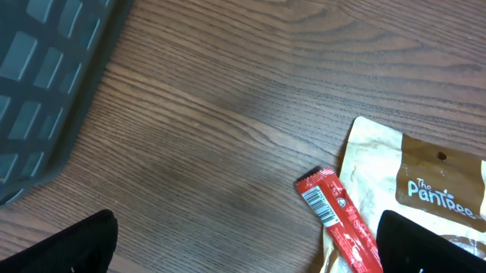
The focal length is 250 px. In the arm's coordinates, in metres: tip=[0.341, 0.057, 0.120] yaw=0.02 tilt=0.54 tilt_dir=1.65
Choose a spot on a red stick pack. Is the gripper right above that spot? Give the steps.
Red stick pack: at (321, 189)
Going straight down, the gripper lands at: (246, 186)
Offset right in the picture ≈ 0.063 m
Offset up in the picture ≈ 0.000 m
Picture right, in the arm's axes = (cos(yaw), sin(yaw)) = (cos(0.02), sin(0.02)) = (1.000, 0.020)
Picture up, in the arm's axes = (-sin(yaw), cos(yaw)) = (-0.020, 1.000)
Move = offset right × picture right + offset up × picture up = 0.063 × (1.000, 0.020) + 0.000 × (-0.020, 1.000) = (0.063, 0.001) m
Target = tip + move = (0.341, 0.057) + (0.063, 0.001) = (0.404, 0.058) m
Distance to move = √(0.063² + 0.001²) = 0.063 m
Lined up (within 0.02 m)? 0.063 ≥ 0.02, so no
